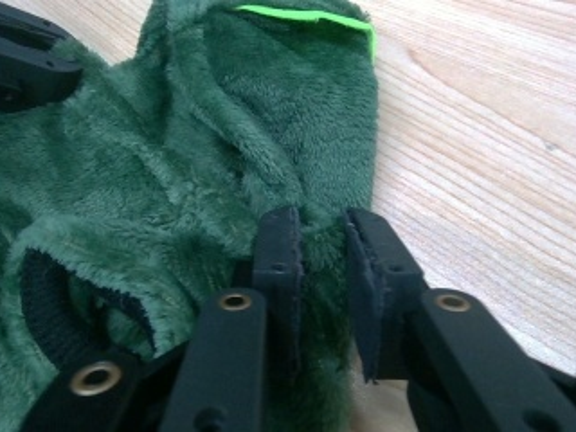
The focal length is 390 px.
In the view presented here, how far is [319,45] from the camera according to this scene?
0.114 metres

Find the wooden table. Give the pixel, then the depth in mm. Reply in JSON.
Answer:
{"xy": [535, 143], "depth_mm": 121}

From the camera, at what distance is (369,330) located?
0.075m

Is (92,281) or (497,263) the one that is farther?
(497,263)

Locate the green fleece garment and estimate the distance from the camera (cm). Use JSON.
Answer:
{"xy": [175, 180], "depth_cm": 10.0}

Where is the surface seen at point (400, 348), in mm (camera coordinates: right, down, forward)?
(20, 24, 71)

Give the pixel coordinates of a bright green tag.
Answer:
(310,17)

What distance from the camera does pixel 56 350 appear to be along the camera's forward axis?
0.080 metres

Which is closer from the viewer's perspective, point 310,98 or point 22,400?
point 22,400

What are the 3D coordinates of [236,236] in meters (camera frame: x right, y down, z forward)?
(-0.012, 0.005, 0.093)

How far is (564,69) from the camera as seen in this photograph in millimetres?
129

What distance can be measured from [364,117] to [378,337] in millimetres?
57

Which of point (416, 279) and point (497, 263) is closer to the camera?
point (416, 279)

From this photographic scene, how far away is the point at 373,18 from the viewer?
150mm

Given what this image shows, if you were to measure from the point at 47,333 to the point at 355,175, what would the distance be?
0.078 m

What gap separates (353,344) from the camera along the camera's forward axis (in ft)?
0.289

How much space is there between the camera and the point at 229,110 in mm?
106

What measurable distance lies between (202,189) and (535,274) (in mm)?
92

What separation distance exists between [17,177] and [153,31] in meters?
0.066

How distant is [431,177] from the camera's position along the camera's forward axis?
0.399ft
